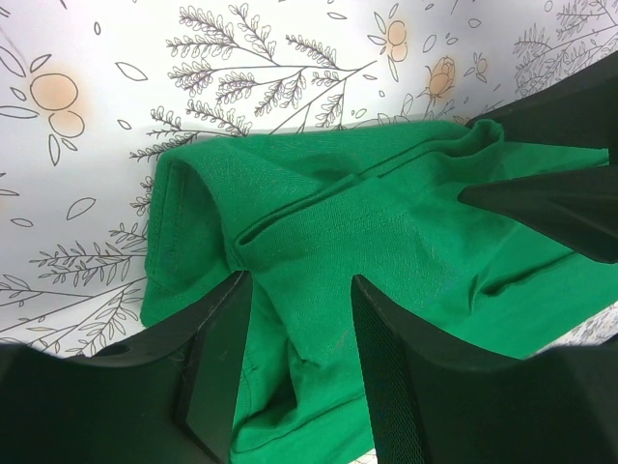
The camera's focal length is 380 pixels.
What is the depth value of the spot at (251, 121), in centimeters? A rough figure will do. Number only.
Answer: 15
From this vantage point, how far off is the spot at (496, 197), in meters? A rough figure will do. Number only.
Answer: 0.18
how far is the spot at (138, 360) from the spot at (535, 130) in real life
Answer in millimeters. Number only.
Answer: 215
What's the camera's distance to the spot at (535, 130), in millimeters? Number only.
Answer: 196
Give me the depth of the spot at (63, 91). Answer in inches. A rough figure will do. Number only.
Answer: 5
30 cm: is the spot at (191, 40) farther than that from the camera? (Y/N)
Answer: N
